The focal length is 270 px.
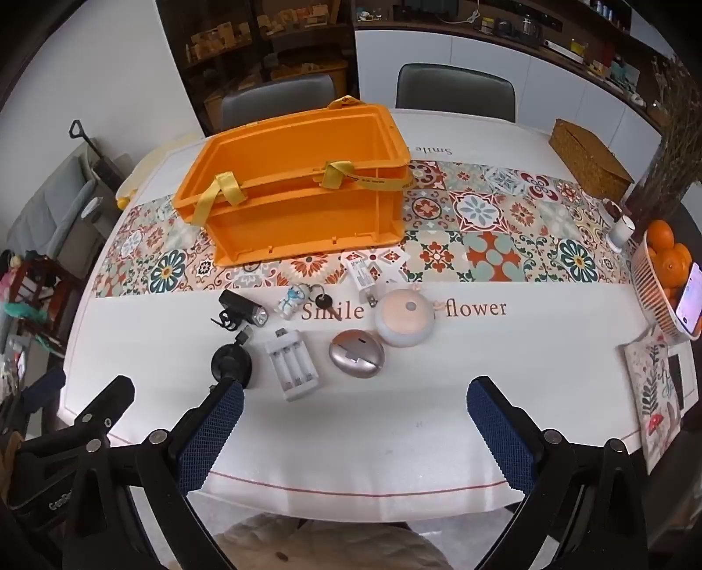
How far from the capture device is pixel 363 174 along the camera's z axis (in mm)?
265

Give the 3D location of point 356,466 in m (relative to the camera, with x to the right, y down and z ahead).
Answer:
(0.001, 0.179, 0.257)

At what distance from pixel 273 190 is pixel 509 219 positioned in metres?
0.38

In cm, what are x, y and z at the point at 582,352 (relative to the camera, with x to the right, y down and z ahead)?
(32.8, 7.3, 28.6)

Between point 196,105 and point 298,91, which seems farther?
point 196,105

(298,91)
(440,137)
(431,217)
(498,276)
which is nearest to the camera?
(498,276)

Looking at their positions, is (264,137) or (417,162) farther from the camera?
(417,162)

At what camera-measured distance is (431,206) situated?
16.62 inches

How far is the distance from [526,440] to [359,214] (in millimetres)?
320

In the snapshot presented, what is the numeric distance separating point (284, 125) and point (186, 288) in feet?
1.01

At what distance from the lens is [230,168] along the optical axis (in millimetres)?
395

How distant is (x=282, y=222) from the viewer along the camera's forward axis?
33.9 centimetres

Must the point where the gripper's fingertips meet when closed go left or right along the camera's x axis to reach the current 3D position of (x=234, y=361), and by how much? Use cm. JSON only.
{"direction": "left", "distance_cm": 14.6}

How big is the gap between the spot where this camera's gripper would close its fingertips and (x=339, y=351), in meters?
0.17

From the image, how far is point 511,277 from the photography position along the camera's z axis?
35.0 centimetres

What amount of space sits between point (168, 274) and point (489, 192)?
2.001ft

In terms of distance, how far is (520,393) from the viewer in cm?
27.6

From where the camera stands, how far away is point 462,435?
0.861 ft

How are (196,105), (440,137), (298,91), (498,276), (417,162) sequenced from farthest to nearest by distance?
(196,105) → (298,91) → (440,137) → (417,162) → (498,276)

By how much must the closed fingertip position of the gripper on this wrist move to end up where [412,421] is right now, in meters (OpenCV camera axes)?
(0.062, 0.096, 0.147)

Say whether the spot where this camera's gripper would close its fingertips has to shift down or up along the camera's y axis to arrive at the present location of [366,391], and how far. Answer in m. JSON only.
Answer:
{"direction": "down", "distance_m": 0.064}

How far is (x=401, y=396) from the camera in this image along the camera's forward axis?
0.952 feet

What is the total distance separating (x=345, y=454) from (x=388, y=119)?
0.43 m

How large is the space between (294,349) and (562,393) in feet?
1.17

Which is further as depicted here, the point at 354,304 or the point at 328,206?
the point at 354,304

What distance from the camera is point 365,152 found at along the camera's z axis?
0.41 meters

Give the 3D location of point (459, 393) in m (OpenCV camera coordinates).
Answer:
(0.120, 0.106, 0.285)
